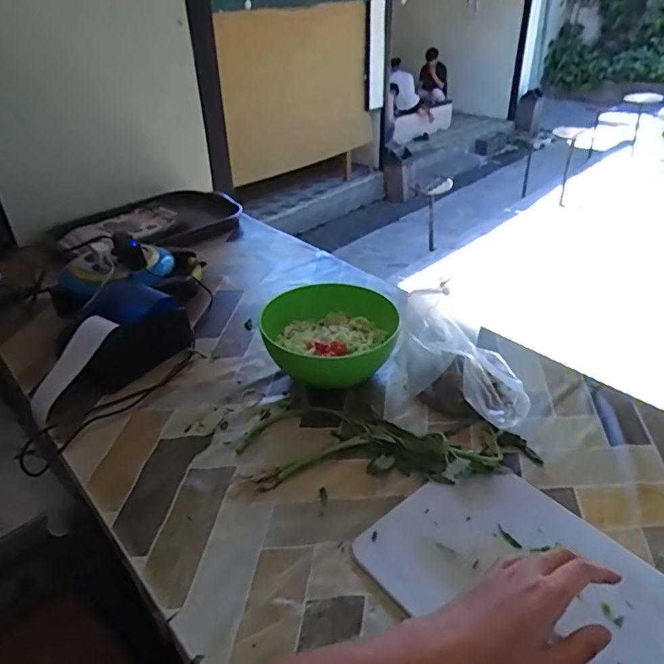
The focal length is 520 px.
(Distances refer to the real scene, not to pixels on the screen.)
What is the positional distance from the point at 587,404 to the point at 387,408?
0.856ft

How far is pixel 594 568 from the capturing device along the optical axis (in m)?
0.362

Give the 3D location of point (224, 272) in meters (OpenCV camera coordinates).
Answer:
(-0.205, -0.113, 0.996)

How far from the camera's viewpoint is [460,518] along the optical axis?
52.6 centimetres

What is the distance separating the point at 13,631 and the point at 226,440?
450 millimetres

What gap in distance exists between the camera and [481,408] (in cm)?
57.9

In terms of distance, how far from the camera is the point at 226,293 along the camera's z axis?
0.932 m

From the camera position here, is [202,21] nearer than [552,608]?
No

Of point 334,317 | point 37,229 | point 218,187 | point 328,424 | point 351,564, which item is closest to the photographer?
point 351,564

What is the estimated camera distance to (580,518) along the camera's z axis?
0.531 meters

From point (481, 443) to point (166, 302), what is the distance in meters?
0.471

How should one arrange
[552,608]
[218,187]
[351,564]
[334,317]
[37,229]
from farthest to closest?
[218,187] → [37,229] → [334,317] → [351,564] → [552,608]

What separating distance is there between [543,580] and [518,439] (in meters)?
0.290

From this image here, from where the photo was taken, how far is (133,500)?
1.854ft

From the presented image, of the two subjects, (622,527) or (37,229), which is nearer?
(622,527)

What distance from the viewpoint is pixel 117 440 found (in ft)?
2.098

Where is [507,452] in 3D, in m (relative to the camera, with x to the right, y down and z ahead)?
(0.205, 0.140, 0.607)

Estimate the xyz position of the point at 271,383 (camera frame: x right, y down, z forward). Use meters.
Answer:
(-0.084, 0.071, 0.723)

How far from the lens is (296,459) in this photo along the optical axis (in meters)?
0.596

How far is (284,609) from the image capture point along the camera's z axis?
1.496 ft

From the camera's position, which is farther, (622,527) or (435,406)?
(435,406)

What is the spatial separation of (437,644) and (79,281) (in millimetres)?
828

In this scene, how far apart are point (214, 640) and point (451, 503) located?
10.22 inches
